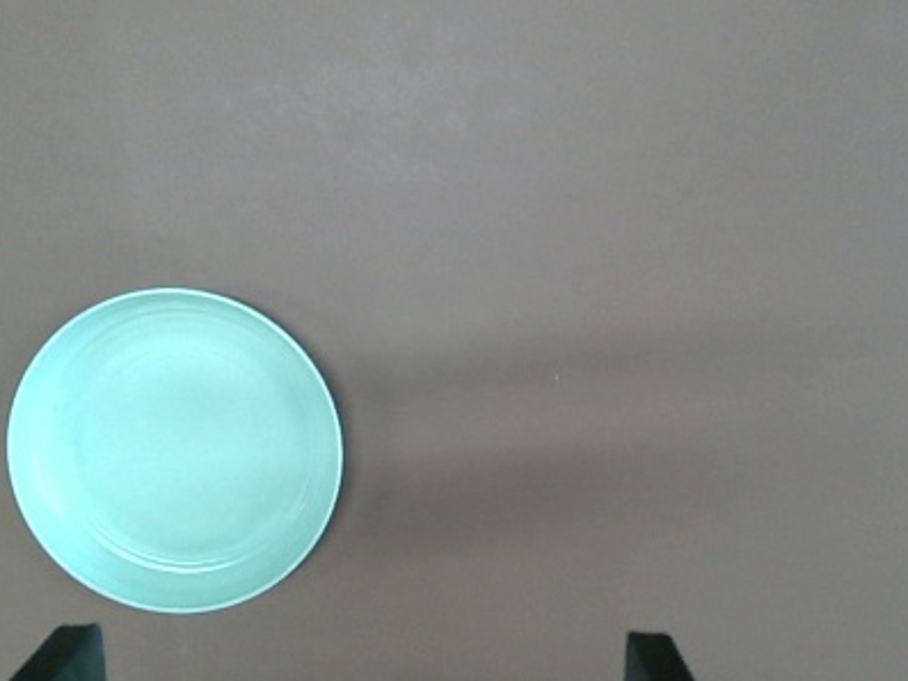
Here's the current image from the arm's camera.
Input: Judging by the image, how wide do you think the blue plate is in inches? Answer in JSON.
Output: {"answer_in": 7.8}
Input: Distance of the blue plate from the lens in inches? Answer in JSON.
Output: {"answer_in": 21.4}
